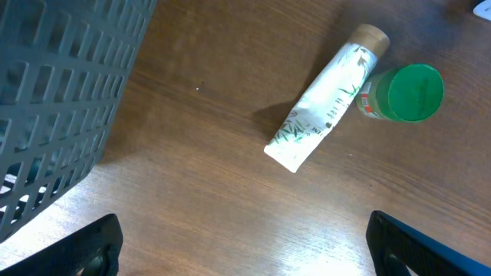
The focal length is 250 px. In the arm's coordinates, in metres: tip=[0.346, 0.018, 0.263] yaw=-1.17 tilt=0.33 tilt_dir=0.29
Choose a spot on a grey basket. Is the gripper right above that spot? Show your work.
Grey basket: pixel (70, 39)
Going straight down, the gripper lands at: (238, 138)
Gap right in the picture ~ -0.122 m
Gap up in the picture ~ 0.093 m
Picture right, in the arm's axes = (cos(yaw), sin(yaw)) = (cos(-1.17), sin(-1.17)) = (0.390, -0.921)
Picture up, in the arm's axes = (-sin(yaw), cos(yaw)) = (0.921, 0.390)
Move = gap right * picture right + gap up * picture up = -0.122 * (0.390, -0.921) + 0.093 * (0.921, 0.390) = (0.038, 0.149) m
Goal = tip + move = (0.346, 0.018) + (0.038, 0.149) = (0.384, 0.167) m
Length of the move = sqrt(0.038**2 + 0.149**2) = 0.154 m
Lined up (within 0.02 m)? 0.154 >= 0.02, so no
